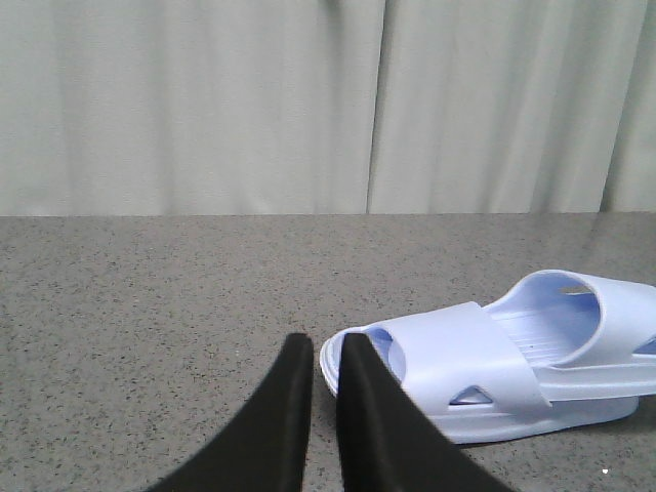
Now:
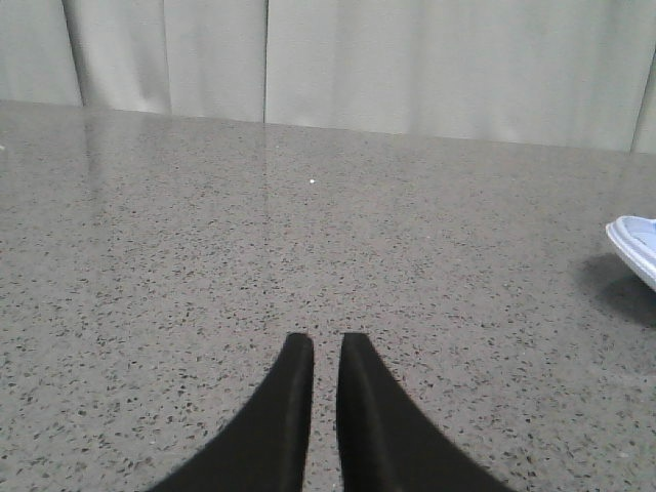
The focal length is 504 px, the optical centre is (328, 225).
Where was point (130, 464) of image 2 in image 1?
out of view
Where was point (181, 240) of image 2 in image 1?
out of view
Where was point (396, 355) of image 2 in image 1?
out of view
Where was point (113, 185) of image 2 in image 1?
out of view
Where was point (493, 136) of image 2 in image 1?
[249, 209]
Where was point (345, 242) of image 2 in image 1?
[72, 403]
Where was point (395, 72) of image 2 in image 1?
[139, 155]
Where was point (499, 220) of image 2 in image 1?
[244, 329]
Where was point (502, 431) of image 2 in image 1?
out of view
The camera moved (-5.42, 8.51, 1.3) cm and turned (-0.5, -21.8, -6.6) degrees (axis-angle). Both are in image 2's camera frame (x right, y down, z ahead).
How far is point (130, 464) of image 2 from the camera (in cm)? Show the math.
Match in image 1: out of view, so can't triangulate
Estimated depth ≈ 18.2 cm
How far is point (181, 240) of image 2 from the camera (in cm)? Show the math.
Match in image 1: out of view, so can't triangulate
Estimated depth ≈ 33.9 cm
